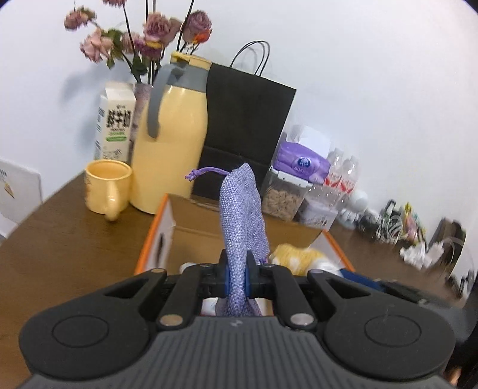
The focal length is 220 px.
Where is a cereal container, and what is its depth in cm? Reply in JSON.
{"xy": [284, 191], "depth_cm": 56.1}
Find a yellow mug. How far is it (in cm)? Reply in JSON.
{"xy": [115, 188], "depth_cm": 33.9}
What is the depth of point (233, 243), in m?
0.129
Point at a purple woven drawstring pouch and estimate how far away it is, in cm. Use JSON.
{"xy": [243, 226], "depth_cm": 13.8}
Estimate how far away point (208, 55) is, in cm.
51.2
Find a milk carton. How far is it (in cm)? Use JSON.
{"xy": [116, 100], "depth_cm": 39.5}
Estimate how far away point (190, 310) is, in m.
0.065
